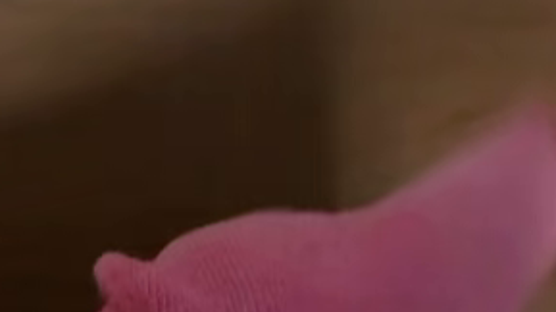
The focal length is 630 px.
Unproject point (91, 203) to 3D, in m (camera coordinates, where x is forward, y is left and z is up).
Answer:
(0.447, 0.135, -0.034)

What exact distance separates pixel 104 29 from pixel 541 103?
13.54 inches

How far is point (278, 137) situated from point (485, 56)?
0.179 m

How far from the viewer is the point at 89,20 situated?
463 mm

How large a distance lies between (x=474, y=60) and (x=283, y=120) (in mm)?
160

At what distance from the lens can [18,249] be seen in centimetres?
43.6

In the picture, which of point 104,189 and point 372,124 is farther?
point 372,124

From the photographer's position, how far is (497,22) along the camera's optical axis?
1.669 feet

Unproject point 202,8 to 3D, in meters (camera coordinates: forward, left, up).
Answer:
(0.477, 0.059, 0.115)

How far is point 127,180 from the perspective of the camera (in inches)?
17.83

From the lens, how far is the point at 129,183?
17.82 inches

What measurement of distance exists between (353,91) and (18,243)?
0.885ft

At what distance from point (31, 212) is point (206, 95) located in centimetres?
15.3

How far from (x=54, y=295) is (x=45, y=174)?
3.34 inches

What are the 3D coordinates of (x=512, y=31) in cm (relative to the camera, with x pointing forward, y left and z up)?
(50.9, -18.7, 10.0)

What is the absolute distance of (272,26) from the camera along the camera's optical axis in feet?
1.584

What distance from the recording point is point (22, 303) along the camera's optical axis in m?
0.432

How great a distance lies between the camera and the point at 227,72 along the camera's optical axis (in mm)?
473

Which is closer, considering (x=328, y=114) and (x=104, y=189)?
(x=104, y=189)

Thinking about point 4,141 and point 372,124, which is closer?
point 4,141

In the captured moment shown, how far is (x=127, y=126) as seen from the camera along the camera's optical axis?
458 mm
